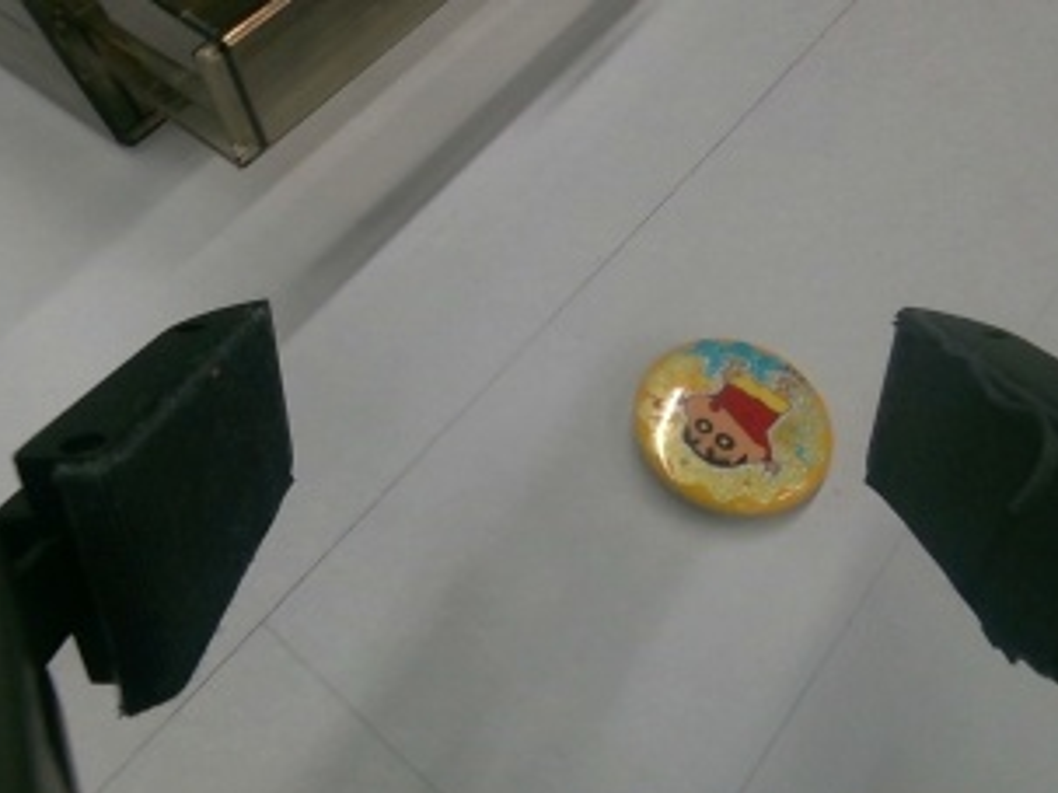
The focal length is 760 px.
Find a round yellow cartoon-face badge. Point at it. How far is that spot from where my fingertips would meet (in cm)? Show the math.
Where the fingertips would meet: pixel (564, 386), depth ≈ 10.8 cm
Round yellow cartoon-face badge: pixel (728, 410), depth ≈ 16.6 cm
Ahead = object depth − fingertip depth = 16.6 − 10.8 = 5.8 cm
Right of the fingertips ≈ 3.8 cm
Down from the fingertips ≈ 0.3 cm
Total distance = √(ahead² + right² + down²) = √(5.8² + 3.8² + 0.3²) = 6.9 cm
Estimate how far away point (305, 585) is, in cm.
15.9
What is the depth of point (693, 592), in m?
0.16
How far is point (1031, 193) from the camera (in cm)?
20.0
